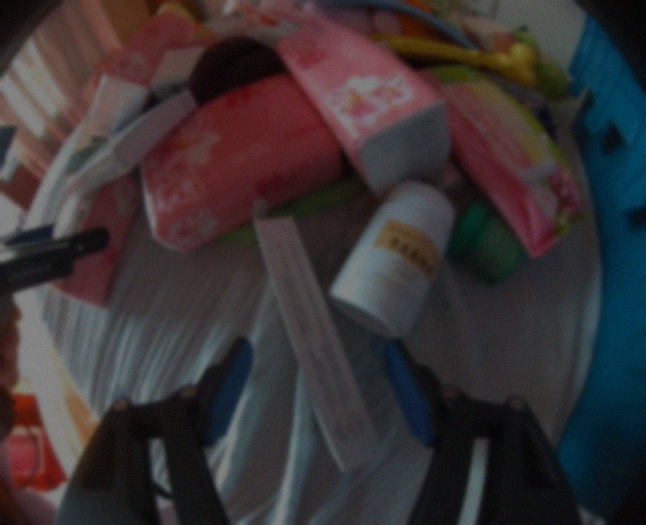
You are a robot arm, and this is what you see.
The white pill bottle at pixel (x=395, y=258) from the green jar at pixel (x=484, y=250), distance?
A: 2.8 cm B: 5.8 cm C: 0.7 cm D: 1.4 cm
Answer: B
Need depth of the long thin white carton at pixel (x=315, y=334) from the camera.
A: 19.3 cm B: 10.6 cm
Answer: B
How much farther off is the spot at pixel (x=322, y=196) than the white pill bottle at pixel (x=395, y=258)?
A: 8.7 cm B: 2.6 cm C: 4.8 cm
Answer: C
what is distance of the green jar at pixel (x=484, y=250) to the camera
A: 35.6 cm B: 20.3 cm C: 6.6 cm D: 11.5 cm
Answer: D
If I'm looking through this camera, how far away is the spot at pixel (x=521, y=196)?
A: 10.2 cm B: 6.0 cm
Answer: A
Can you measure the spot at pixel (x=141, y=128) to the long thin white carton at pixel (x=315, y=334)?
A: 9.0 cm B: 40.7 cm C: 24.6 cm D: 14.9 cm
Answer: D
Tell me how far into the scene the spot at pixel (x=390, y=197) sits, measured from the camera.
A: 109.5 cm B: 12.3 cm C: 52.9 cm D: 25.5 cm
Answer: B
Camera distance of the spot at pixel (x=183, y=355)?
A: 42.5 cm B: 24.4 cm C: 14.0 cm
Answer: C
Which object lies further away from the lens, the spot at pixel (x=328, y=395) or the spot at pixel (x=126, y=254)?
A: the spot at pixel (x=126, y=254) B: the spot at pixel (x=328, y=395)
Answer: A
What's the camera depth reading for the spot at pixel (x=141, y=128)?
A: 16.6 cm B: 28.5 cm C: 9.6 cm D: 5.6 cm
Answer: C
